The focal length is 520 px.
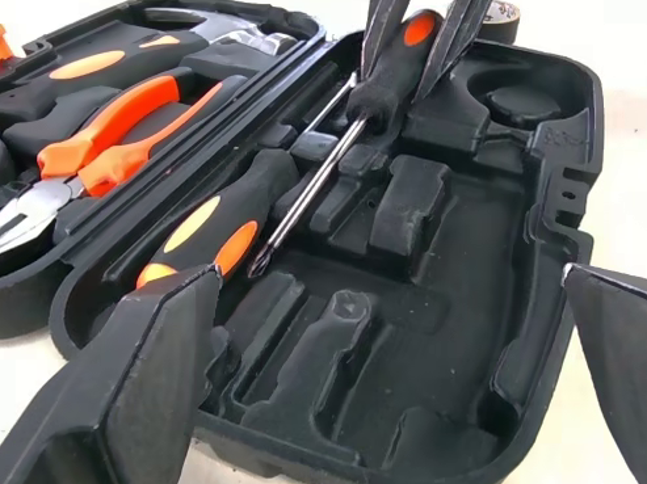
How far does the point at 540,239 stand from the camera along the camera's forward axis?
17.1 centimetres

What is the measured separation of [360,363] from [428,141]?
0.113 m

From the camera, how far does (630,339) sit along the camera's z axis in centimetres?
7.9

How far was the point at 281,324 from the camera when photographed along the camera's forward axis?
0.547 ft

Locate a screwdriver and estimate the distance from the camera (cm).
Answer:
(385, 78), 23.7 cm

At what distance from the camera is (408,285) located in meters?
0.189

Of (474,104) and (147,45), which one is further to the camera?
(147,45)

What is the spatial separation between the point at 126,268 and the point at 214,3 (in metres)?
0.229

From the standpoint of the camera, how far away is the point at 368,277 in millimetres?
193

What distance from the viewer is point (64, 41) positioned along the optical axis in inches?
12.11

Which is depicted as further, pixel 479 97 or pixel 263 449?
pixel 479 97

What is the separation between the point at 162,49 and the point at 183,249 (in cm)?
16.8

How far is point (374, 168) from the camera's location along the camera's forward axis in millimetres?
208

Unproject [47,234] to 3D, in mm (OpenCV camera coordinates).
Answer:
(-100, -3, 193)

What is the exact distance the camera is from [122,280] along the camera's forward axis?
173 millimetres

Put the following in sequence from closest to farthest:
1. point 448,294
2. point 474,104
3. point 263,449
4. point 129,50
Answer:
point 263,449 < point 448,294 < point 474,104 < point 129,50

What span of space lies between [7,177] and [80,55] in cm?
10.7

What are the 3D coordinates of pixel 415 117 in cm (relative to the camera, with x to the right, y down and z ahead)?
(4.2, -5.7, 23.4)
